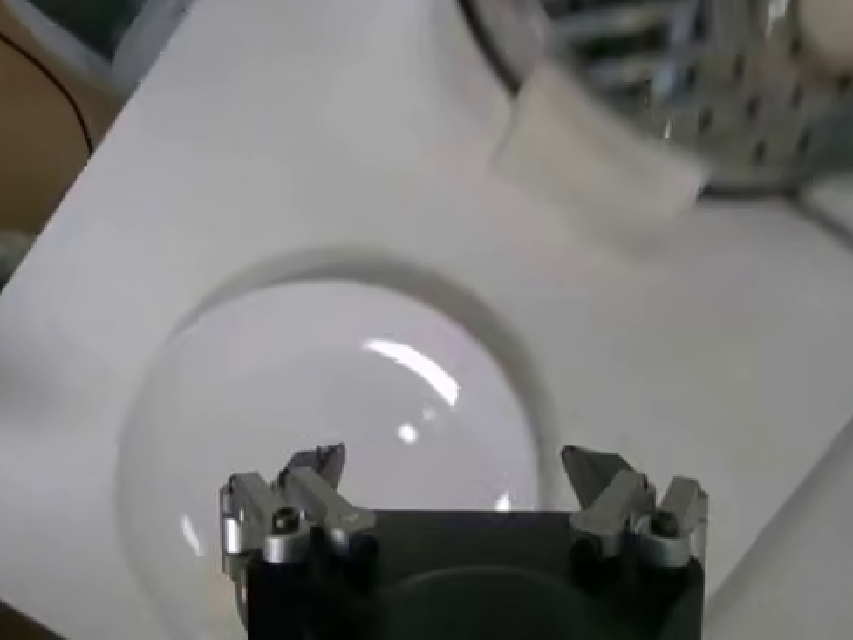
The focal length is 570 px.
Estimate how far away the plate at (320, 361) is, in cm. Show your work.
Actual size ~ 29.4 cm
Opposite edges: (119, 520), (491, 356)
Size in pixels = sqrt((491 - 119)**2 + (520 - 356)**2) = 407 px
Depth = focal length * actual size / size in pixels = 570 * 29.4 / 407 = 41.2 cm
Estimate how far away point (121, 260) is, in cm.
41.9
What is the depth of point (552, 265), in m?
0.437
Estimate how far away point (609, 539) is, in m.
0.144
